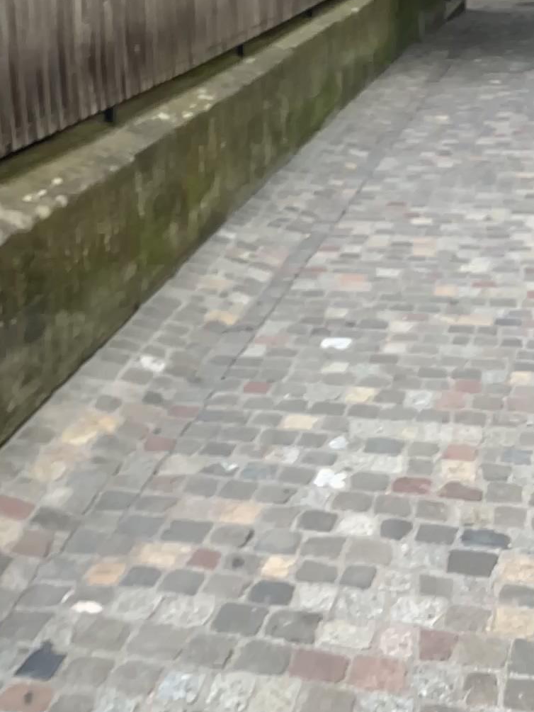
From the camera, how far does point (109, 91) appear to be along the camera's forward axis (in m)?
3.97

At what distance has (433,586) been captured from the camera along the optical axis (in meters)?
2.45

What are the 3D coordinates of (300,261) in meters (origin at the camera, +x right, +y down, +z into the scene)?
(0.14, -0.38, 4.58)

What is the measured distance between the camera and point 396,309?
159 inches

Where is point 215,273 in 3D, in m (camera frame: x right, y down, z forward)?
(-0.20, -0.33, 4.47)

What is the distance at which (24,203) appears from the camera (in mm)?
3129

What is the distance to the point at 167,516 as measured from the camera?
276 cm

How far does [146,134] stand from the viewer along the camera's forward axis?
4.09m

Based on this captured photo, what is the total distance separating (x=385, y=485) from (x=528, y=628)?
65 cm

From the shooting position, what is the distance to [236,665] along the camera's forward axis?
2234 millimetres

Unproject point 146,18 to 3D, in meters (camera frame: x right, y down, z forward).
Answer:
(-0.47, -1.31, 4.29)

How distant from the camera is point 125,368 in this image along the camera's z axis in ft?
11.8

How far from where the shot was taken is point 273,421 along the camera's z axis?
3222mm
